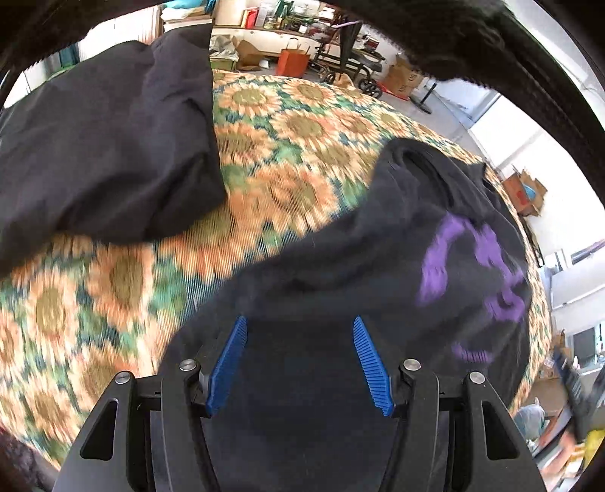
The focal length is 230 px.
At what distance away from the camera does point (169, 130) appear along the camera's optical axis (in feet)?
0.50

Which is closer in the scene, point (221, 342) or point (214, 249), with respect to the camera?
point (221, 342)

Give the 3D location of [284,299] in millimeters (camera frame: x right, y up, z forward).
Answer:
(-11, -29, 154)

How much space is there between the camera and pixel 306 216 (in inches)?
7.96

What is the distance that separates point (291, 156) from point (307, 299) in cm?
15.9

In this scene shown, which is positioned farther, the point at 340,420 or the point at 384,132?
the point at 384,132

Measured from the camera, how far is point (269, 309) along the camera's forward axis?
0.490ft

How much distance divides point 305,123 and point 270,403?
0.31m

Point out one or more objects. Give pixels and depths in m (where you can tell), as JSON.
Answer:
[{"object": "orange bag", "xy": [292, 63]}, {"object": "sunflower-patterned cloth", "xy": [286, 178], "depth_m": 0.220}]

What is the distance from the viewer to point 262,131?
0.24 m

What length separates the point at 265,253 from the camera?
0.18 m

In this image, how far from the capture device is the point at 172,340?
0.443ft

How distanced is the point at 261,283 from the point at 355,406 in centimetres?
10.4

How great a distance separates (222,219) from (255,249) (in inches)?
1.60

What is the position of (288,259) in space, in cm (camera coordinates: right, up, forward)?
(-0.8, -0.2, 16.4)

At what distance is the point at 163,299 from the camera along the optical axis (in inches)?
5.65

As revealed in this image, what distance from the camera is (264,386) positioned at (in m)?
0.12

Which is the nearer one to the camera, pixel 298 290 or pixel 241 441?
pixel 241 441
